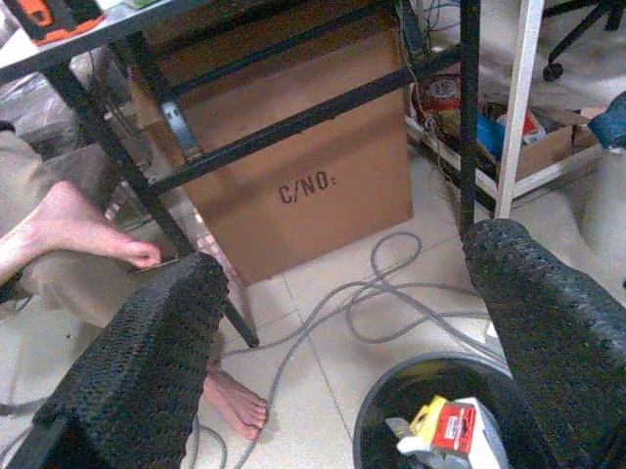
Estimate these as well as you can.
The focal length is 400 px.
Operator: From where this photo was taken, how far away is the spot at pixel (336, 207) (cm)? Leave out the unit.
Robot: 91.5
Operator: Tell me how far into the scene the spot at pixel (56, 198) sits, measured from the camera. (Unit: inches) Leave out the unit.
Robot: 21.8
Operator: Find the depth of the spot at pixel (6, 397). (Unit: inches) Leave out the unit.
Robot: 37.6
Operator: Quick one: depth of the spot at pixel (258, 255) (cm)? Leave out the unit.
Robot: 94.0
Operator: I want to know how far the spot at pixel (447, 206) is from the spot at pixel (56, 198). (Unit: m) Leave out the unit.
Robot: 0.846
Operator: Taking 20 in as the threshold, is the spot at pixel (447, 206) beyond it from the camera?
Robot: Yes
